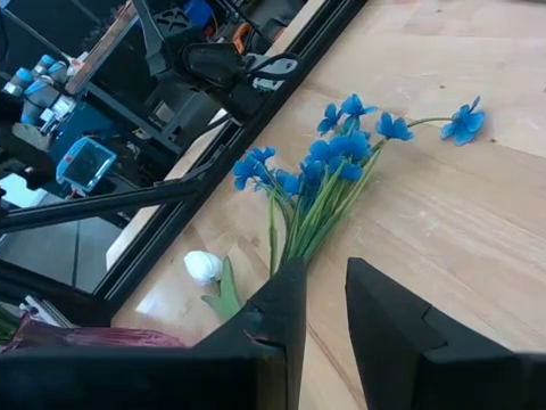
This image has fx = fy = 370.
(1) how wide would u say the white bud is
A rough figure will do.
Solution: 0.04 meters
(2) Camera-to-white bud range? A rough figure will do.
Solution: 0.37 meters
